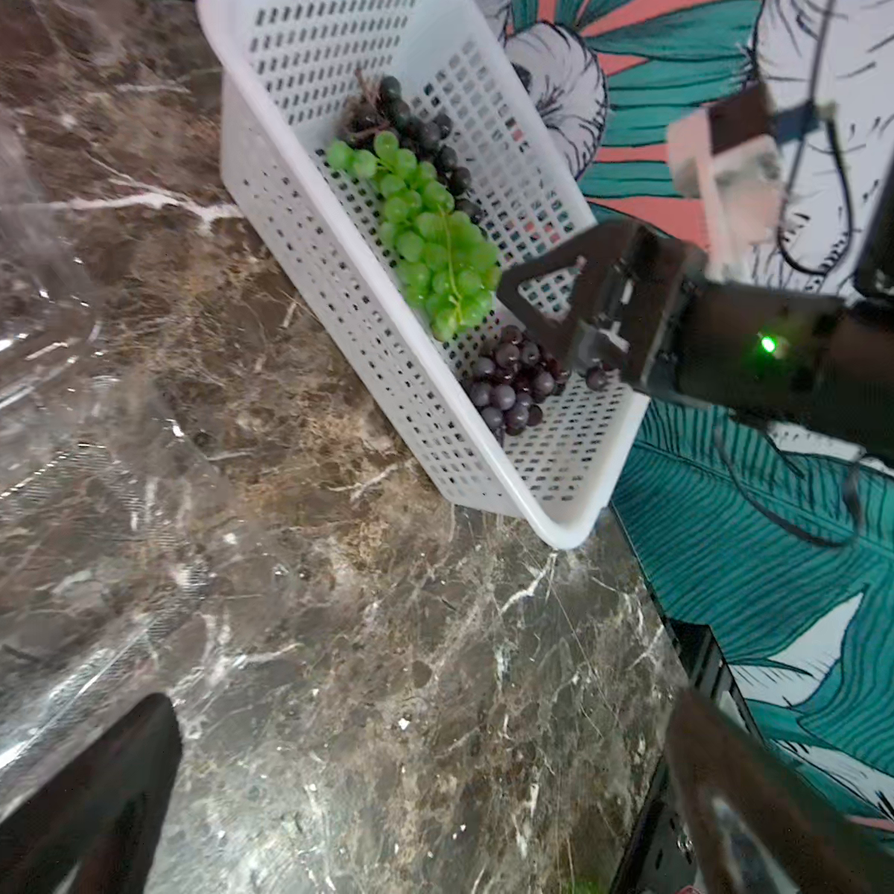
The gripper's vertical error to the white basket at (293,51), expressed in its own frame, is 14.5 centimetres up.
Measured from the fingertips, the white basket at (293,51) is 35.3 centimetres away.
